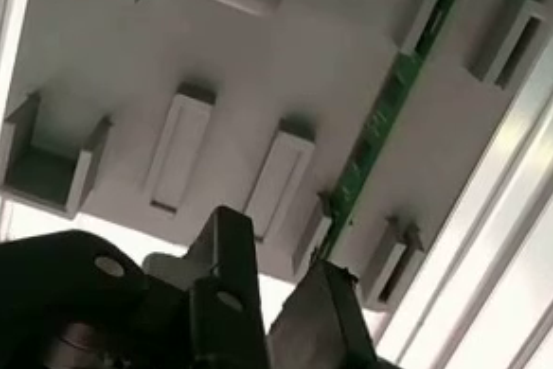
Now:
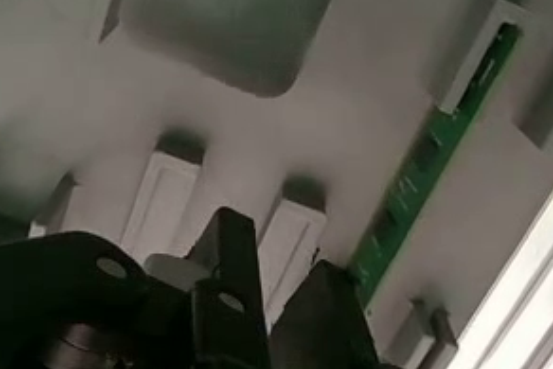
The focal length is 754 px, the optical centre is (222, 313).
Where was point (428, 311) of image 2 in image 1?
[402, 227]
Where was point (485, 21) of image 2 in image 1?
out of view
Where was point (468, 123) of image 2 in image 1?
[422, 63]
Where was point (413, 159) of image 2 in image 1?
[383, 97]
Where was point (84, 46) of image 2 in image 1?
[119, 11]
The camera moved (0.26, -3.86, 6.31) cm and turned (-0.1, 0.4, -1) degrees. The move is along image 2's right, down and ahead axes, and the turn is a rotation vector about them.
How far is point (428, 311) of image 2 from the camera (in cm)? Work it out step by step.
In image 1: (402, 227)
Lens distortion: small
With the camera's turn undone = (402, 227) rotated by (0.1, -0.4, 1) degrees = (398, 229)
Parallax in y = 229 − 311 = -82 px
Pixels from centre = 229 − 313 = -84 px
Depth = (focal length × move down − pixels from centre × move ahead) ÷ parallax = (754 × (-3.86) − (-84) × 6.31) ÷ (-82) = (-2910.44 − (-530.04)) ÷ (-82) = -2380.4 ÷ (-82) = 29.0 cm
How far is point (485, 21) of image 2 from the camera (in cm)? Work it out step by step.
In image 1: out of view, so can't triangulate
Depth ≈ 21.6 cm
